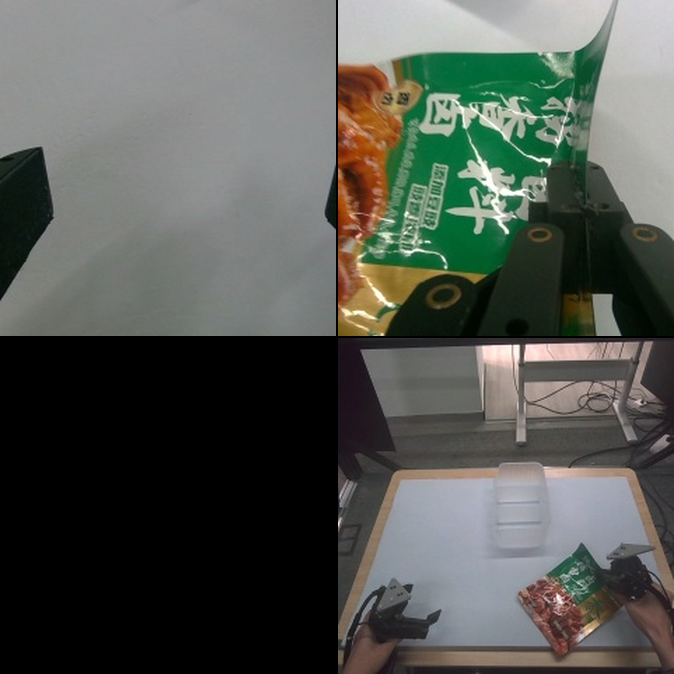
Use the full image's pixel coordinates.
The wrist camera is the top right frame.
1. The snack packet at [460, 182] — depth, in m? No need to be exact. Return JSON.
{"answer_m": 0.13}
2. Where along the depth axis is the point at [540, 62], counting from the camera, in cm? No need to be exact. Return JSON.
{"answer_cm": 16}
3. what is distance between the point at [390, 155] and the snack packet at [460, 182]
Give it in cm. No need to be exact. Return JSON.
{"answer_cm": 4}
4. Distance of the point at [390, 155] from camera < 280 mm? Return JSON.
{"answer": true}
